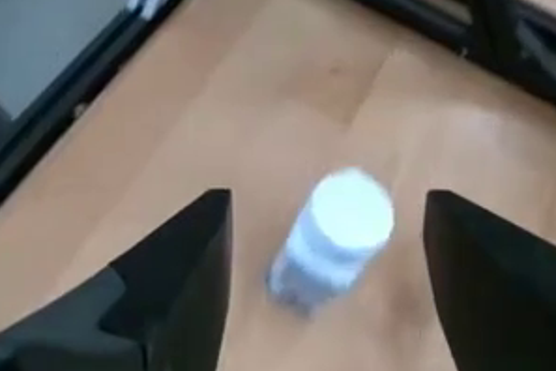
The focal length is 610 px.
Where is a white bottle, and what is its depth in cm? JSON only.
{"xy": [339, 235], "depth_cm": 26.8}
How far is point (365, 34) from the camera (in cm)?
44.7
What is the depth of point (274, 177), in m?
0.370
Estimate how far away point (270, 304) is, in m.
0.328
